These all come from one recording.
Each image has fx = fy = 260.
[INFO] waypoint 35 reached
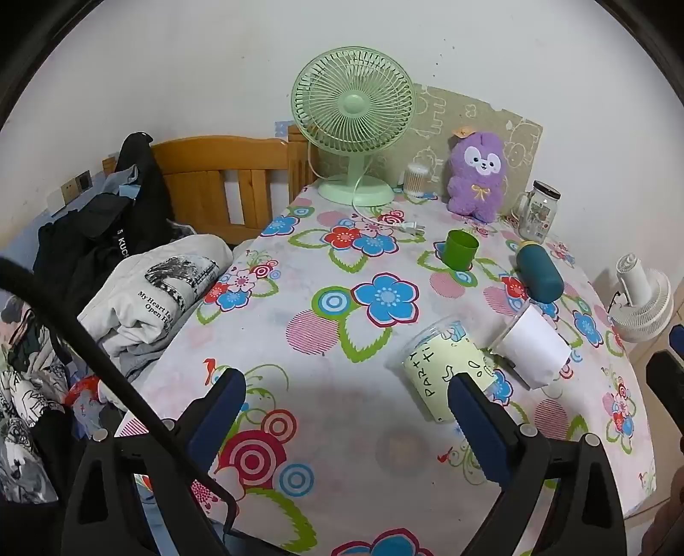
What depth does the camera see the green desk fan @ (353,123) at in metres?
about 0.375 metres
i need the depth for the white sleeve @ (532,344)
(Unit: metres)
about 0.209 metres
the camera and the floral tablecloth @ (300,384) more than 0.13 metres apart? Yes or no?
yes
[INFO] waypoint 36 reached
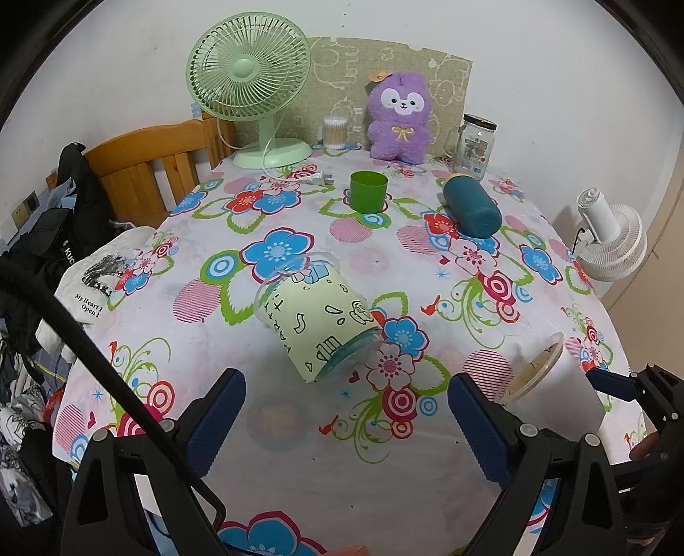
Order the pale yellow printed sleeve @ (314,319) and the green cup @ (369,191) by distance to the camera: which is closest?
the pale yellow printed sleeve
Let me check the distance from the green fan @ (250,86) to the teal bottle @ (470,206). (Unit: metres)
about 0.390 metres
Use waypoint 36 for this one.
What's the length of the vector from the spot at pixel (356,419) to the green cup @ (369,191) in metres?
about 0.274 metres
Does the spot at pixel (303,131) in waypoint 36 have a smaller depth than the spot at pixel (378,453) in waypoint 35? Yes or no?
no
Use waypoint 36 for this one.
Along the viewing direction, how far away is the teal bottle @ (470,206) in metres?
about 0.307 metres
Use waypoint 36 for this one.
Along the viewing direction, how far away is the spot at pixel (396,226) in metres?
about 0.336 metres
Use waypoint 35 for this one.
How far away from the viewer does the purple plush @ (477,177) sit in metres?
about 0.481 metres
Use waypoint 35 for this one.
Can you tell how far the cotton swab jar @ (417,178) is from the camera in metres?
about 0.567 metres
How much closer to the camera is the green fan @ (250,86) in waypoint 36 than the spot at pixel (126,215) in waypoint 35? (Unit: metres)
0.242 metres
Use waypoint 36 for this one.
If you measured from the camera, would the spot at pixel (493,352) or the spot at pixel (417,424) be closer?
the spot at pixel (417,424)
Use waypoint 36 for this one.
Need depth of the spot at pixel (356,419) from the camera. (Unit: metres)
about 0.176 metres
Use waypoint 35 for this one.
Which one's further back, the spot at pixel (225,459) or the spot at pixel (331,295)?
the spot at pixel (331,295)
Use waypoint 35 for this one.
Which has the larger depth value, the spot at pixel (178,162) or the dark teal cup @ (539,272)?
the spot at pixel (178,162)
